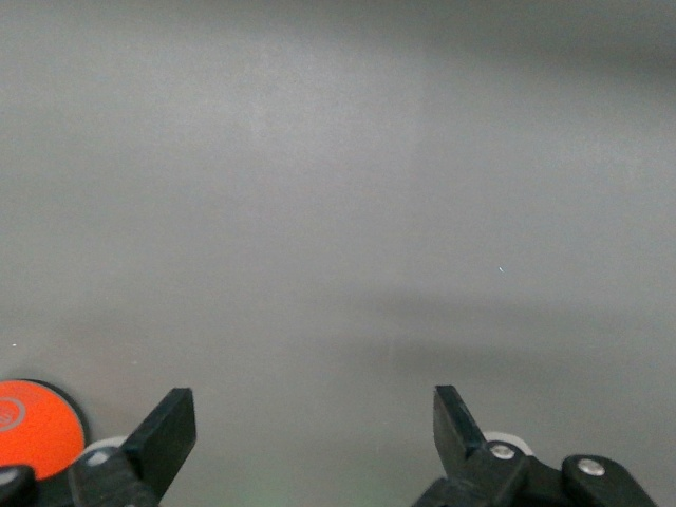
**How far from the camera would you say pixel 117,141 is? (in cm) Answer in JSON.**
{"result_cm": 55.1}

**How far from the camera would you say pixel 99,475 is? (in cm) Answer in JSON.**
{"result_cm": 10.0}

**How far from the camera would you say pixel 599,44 is? (in cm) Answer in JSON.**
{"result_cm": 51.3}

**How far from the camera would you say pixel 559,126 is? (in cm) Answer in JSON.**
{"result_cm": 53.1}

**How far from the camera would you say pixel 282,235 is? (in cm) Answer in JSON.**
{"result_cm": 56.5}

